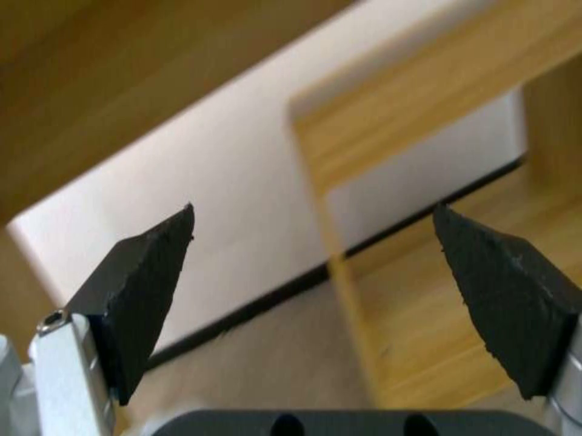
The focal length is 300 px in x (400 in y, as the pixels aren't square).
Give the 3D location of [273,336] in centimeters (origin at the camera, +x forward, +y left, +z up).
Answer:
(80.4, 5.4, -25.3)

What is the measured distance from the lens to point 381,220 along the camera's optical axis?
955mm

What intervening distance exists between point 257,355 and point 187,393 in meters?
0.211

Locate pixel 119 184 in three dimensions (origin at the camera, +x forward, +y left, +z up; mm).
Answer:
(875, 524, 66)

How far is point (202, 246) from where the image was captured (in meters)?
0.947

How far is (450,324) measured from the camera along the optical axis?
509mm

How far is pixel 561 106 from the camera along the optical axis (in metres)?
0.649

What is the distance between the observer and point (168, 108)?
1.574 feet

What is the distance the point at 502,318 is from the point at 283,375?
664 millimetres

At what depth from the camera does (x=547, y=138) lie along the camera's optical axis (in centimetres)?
71.0

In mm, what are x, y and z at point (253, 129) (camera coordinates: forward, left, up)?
(855, 118, 187)

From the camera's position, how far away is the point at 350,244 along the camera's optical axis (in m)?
0.970

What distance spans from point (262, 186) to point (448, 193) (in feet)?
1.969

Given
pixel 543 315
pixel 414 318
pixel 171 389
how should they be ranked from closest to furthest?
pixel 543 315
pixel 414 318
pixel 171 389

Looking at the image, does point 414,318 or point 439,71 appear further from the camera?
point 414,318

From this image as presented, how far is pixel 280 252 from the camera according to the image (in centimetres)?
97.2

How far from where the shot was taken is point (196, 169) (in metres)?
0.877

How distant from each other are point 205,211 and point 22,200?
0.441m

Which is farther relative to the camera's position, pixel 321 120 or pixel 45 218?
pixel 45 218

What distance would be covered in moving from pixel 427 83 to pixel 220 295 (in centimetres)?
82.4

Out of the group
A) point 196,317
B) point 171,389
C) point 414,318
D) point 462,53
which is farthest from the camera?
point 196,317

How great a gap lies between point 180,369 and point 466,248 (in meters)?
0.931

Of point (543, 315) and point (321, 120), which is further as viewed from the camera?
point (321, 120)
